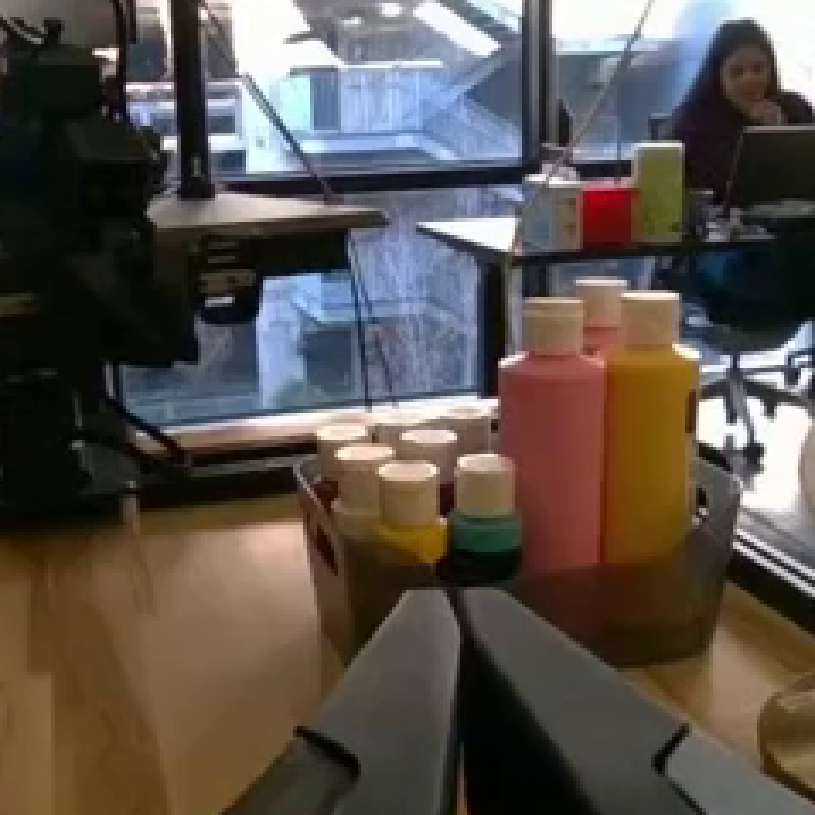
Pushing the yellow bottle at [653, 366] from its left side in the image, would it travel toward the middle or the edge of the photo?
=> the edge
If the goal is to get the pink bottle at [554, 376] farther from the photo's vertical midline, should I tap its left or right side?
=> left
